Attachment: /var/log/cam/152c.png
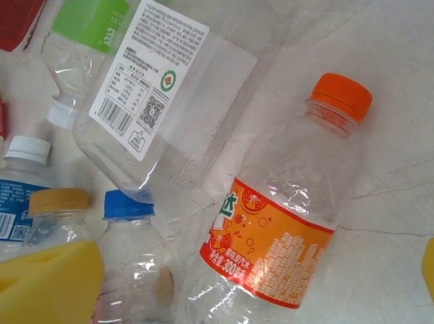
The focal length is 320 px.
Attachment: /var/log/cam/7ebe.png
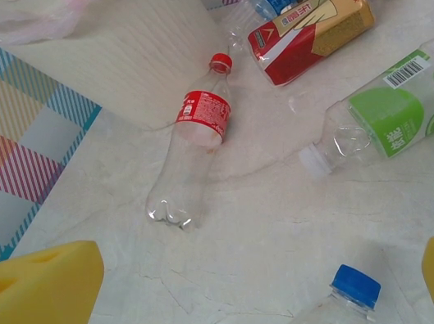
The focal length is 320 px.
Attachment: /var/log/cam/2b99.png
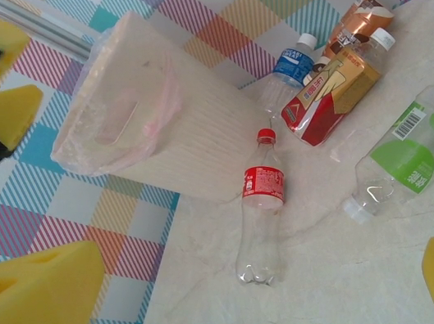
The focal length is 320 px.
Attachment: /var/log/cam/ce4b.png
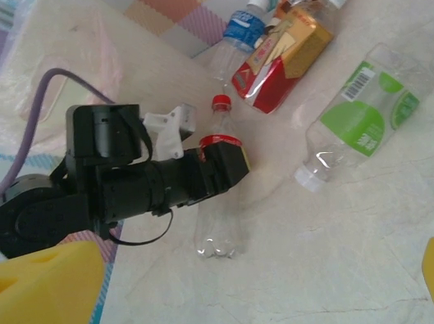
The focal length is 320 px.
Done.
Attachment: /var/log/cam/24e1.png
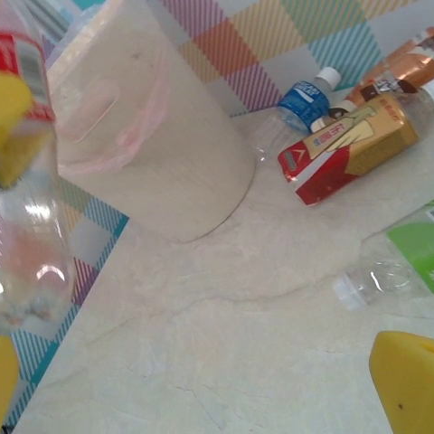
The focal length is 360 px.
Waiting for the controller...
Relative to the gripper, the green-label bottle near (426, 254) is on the right.
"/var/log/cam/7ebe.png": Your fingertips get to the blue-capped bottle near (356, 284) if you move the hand 6 centimetres right, 11 centimetres down and 8 centimetres forward.
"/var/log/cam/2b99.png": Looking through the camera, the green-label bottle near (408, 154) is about 31 centimetres away.
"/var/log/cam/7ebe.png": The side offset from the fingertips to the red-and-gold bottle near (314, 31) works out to 6 centimetres right.
